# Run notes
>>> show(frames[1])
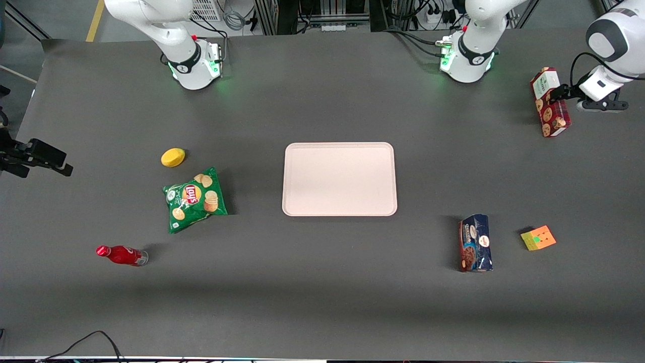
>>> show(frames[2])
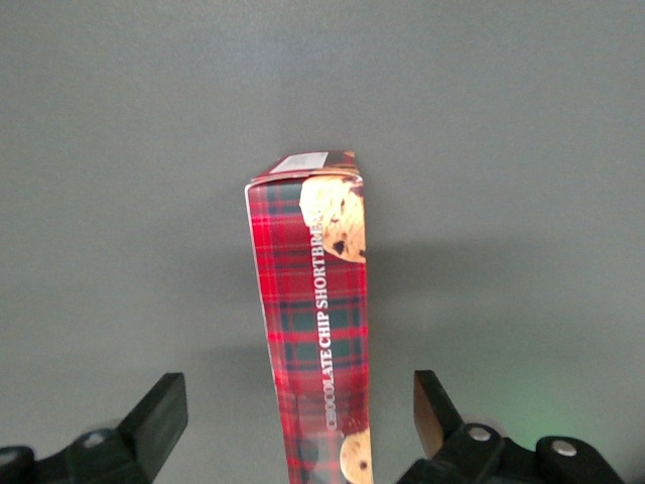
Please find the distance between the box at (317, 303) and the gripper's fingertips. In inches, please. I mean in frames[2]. 1.3 in
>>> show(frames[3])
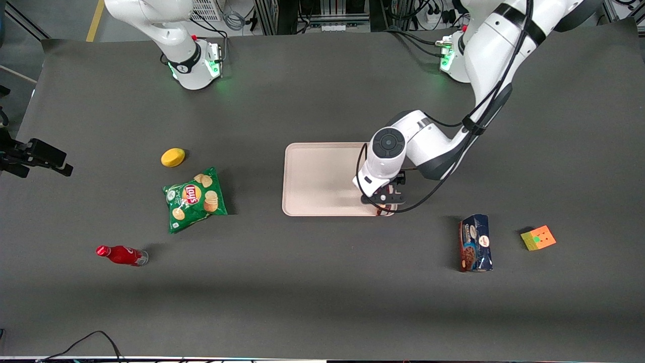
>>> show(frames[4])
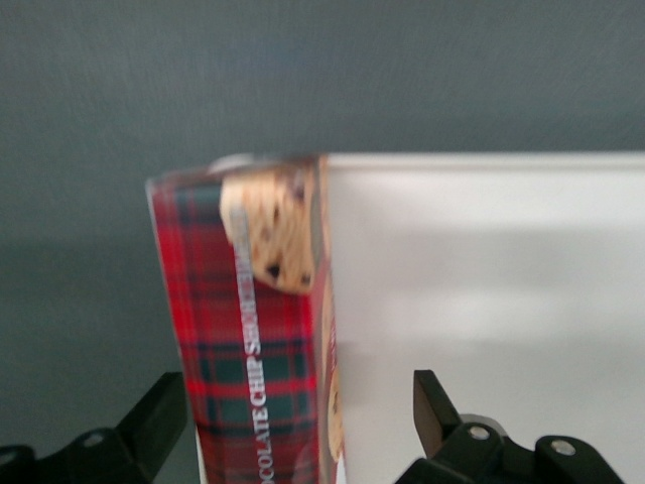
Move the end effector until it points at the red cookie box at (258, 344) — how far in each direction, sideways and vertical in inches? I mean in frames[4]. left by 0.3 in, up by 1.4 in
